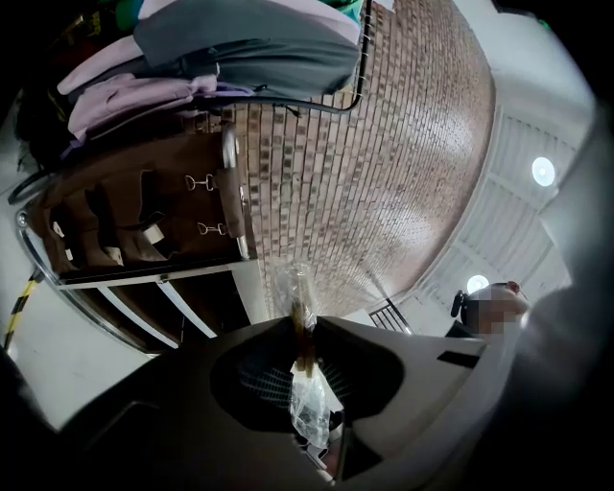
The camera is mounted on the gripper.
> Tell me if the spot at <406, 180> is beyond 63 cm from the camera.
Yep.
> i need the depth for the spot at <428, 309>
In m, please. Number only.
3.211
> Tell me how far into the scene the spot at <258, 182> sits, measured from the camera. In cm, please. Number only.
70.9
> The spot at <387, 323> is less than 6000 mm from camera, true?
Yep.
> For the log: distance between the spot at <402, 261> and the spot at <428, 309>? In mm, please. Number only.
2863
